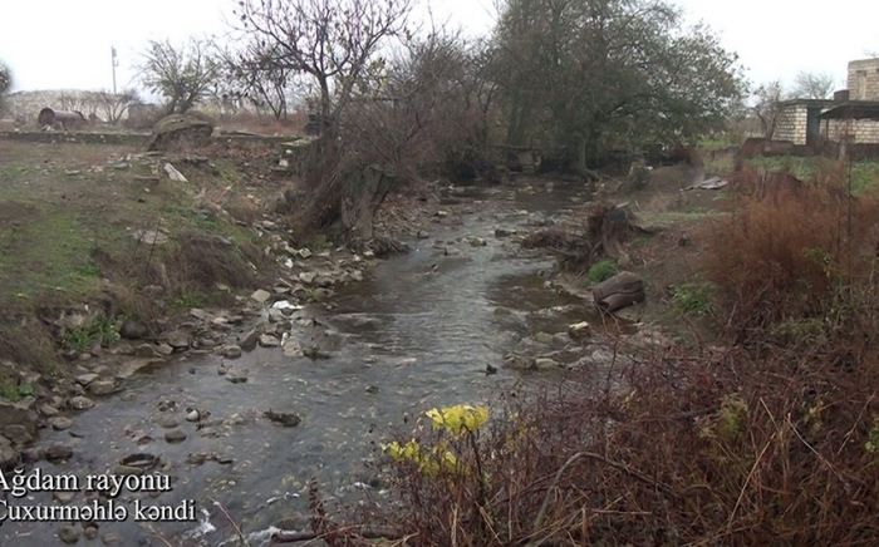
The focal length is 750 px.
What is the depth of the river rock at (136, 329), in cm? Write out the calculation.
Edges: (119, 332), (149, 332)
Physical size ~ 33.3 cm
Size in pixels = 149 - 119 = 30 px
Depth = focal length * physical size / size in pixels = 750 * 33.3 / 30 = 832.5 cm
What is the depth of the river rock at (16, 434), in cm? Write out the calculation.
Edges: (6, 425), (30, 442)
Physical size ~ 23.0 cm
Size in pixels = sqrt((30 - 6)**2 + (442 - 425)**2) = 29 px
Depth = focal length * physical size / size in pixels = 750 * 23.0 / 29 = 594.8 cm
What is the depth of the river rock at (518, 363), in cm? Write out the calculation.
Edges: (504, 361), (535, 364)
Physical size ~ 32.6 cm
Size in pixels = sqrt((535 - 504)**2 + (364 - 361)**2) = 31 px
Depth = focal length * physical size / size in pixels = 750 * 32.6 / 31 = 788.7 cm
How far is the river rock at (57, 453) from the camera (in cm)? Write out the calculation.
Edges: (44, 456), (72, 449)
Physical size ~ 22.1 cm
Size in pixels = sqrt((72 - 44)**2 + (456 - 449)**2) = 29 px
Depth = focal length * physical size / size in pixels = 750 * 22.1 / 29 = 571.6 cm
